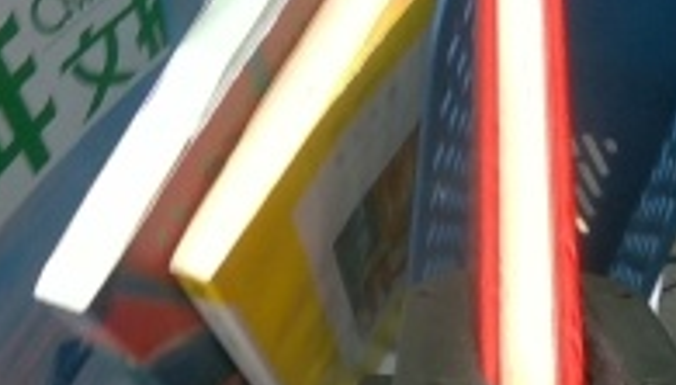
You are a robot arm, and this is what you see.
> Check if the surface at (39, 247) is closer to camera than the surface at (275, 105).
Nope
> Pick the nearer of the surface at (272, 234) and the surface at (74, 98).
The surface at (272, 234)
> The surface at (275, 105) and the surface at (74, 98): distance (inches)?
Approximately 3.3 in
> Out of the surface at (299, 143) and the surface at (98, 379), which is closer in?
The surface at (299, 143)
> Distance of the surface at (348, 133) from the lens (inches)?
Approximately 11.0 in
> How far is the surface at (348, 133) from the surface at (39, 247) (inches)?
Approximately 5.0 in
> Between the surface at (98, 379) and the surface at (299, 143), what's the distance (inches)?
Approximately 7.3 in
